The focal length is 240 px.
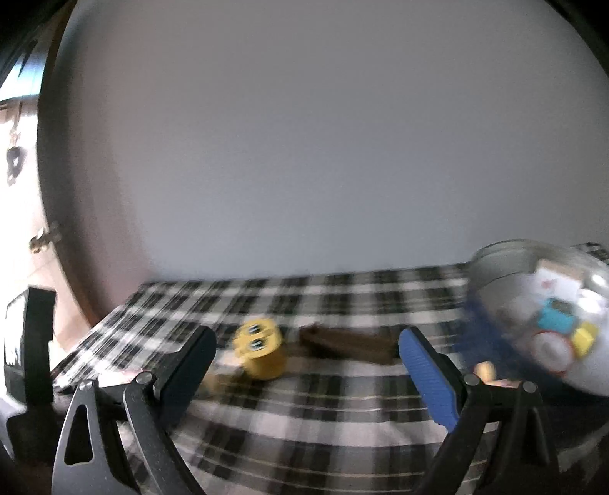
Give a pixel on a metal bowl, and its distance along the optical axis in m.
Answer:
[496, 266], 0.231 m

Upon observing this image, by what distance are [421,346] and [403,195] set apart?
0.903 feet

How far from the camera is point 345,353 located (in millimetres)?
204

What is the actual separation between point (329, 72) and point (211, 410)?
1.380 feet

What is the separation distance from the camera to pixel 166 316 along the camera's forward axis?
323 millimetres

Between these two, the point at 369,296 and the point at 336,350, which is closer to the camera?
the point at 336,350

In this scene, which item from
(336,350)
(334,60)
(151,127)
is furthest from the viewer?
(151,127)

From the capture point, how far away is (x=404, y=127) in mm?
277

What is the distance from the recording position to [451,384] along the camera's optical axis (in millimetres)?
58

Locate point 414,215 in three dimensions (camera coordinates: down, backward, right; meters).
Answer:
(-0.048, -0.320, 0.161)

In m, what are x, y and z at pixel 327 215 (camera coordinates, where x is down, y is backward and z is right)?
(-0.048, -0.347, 0.033)

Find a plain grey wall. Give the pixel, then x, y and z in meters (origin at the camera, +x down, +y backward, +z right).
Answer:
(304, 150), at (-0.138, -0.318, 0.000)

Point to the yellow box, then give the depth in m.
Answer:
[262, 355], 0.185 m

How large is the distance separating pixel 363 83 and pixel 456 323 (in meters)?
0.33

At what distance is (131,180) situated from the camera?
0.39m

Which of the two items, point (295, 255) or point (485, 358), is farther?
point (295, 255)

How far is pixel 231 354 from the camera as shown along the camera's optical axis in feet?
0.77

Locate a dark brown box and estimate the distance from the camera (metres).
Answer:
[346, 343], 0.206 metres

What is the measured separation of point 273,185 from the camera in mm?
346

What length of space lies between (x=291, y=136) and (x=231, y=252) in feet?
0.72

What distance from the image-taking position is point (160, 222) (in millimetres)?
409
